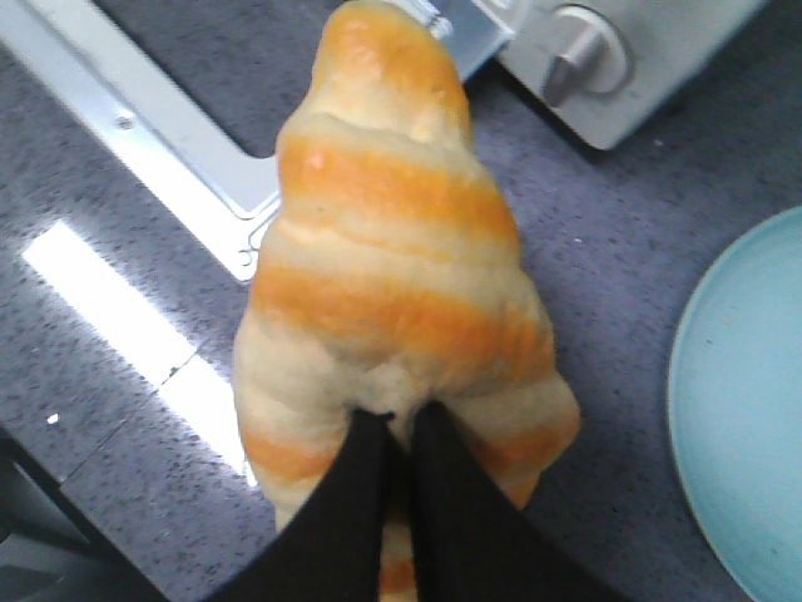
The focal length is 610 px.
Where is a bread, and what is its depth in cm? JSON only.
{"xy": [394, 300], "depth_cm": 11.2}
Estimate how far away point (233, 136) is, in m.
0.30
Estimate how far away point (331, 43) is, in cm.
13.5
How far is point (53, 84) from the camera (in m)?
0.26
